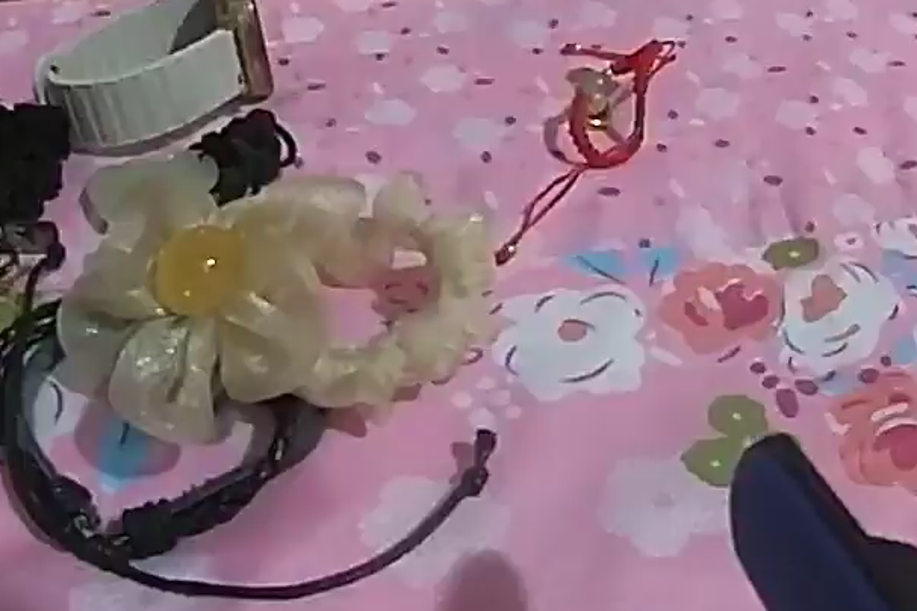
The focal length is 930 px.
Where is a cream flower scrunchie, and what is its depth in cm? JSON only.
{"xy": [202, 300], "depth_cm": 17.5}
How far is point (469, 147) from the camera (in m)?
0.266
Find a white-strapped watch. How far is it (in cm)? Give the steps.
Location: (176, 61)
Edge pixels: (68, 119), (259, 23)
Apparent size = sqrt((259 - 68)**2 + (119 - 23)**2) = 214 px
Real size ~ 6.1 cm
Distance = focal length * real size / apparent size = 930 * 6.1 / 214 = 26.5 cm
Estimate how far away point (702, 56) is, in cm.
30.5
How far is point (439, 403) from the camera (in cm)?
19.0
